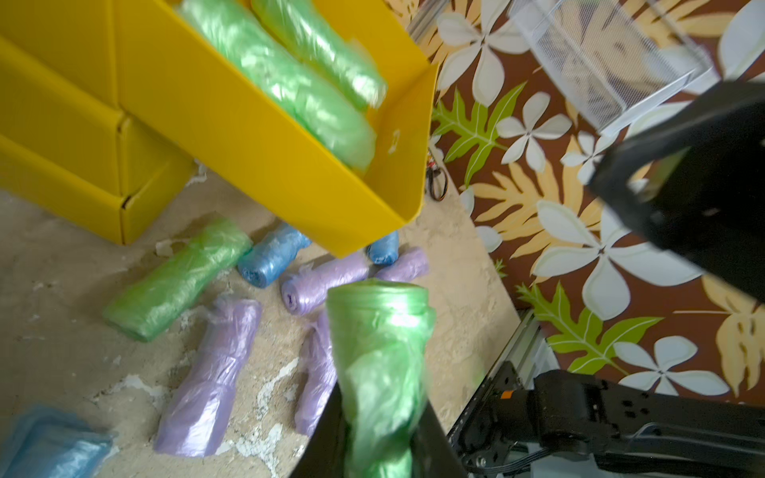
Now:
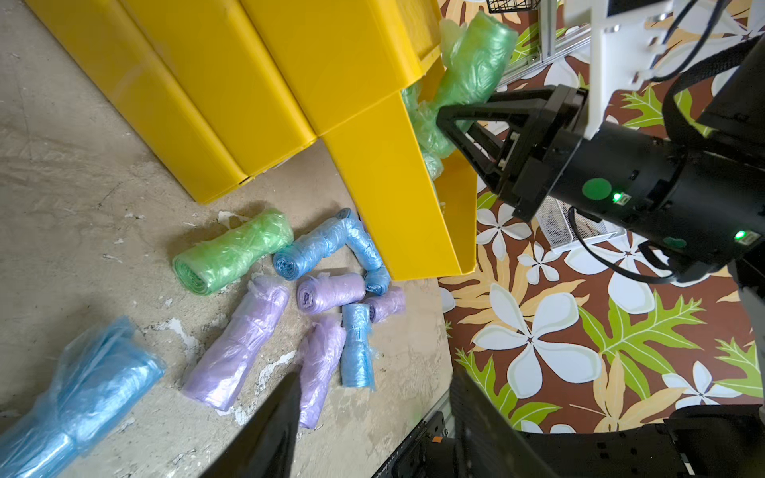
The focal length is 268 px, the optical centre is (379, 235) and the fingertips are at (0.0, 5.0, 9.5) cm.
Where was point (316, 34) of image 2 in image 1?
out of view
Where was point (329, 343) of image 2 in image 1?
[328, 340]
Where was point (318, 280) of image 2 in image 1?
[298, 276]
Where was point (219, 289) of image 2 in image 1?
[168, 329]
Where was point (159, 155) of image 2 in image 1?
[51, 210]
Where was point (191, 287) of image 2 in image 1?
[137, 337]
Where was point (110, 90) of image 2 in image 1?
out of view
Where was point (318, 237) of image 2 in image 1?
[284, 229]
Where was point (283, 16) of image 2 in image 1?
out of view
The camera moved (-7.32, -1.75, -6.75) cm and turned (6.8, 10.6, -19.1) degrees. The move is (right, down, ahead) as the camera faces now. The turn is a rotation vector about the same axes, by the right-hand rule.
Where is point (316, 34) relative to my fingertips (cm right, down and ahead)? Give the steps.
Match in image 1: out of view, so can't triangulate
Depth ≈ 13.6 cm
Right of the camera ≈ -3.2 cm
Down from the camera ≈ -9.5 cm
Offset = (right, down, depth) - fingertips = (-3.2, -9.5, 13.6) - (0.0, 5.0, 9.5) = (-3.2, -14.5, 4.1) cm
Between the fingers? no
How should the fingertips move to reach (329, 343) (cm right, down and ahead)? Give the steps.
Match in image 1: (328, 340)
Lens distortion: small
Without the rotation = (328, 340) rotated by (-6.8, -10.6, 19.1) degrees = (228, 352)
Disparity in x = 228 - 329 = -101 px
Pixels from centre = 228 - 379 = -151 px
Depth = (focal length * move right - pixels from centre * move ahead) / disparity = (268 * (-7.32) - (-151) * (-6.75)) / (-101) = (-1961.76 - 1019.25) / (-101) = -2981.01 / (-101) = 29.5 cm
Right of the camera ≈ -5.6 cm
Down from the camera ≈ 11.1 cm
Offset = (right, down, depth) - fingertips = (-5.6, 11.1, 29.5) - (0.0, 5.0, 9.5) = (-5.6, 6.1, 20.0) cm
Between the fingers? no
